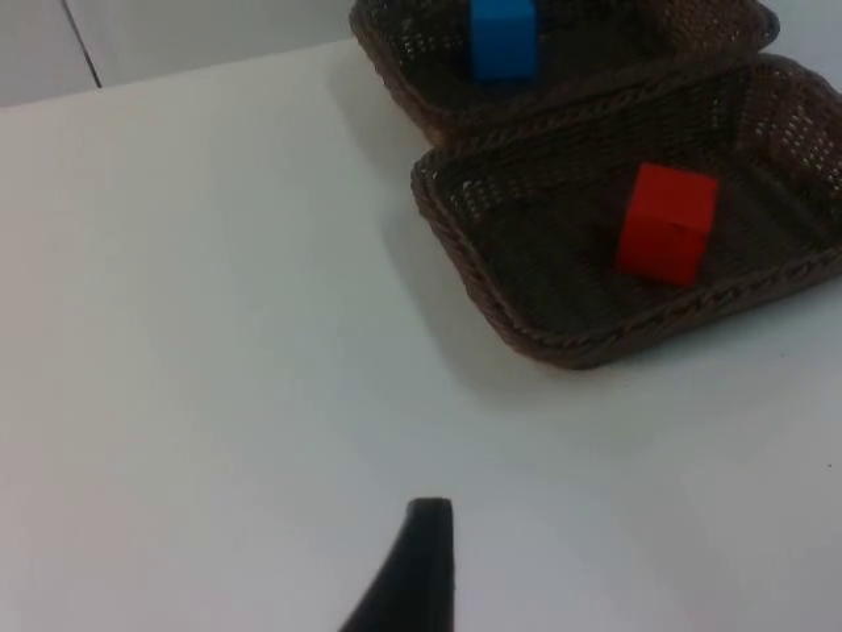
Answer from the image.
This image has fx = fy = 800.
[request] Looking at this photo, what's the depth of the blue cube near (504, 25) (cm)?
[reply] 62.3 centimetres
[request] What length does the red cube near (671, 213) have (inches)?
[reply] 2.7 inches
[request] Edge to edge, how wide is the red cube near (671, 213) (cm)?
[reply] 4.8 centimetres
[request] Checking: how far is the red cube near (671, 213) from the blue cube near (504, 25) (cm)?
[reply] 23.3 centimetres
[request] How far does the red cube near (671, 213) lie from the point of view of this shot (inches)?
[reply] 19.0 inches
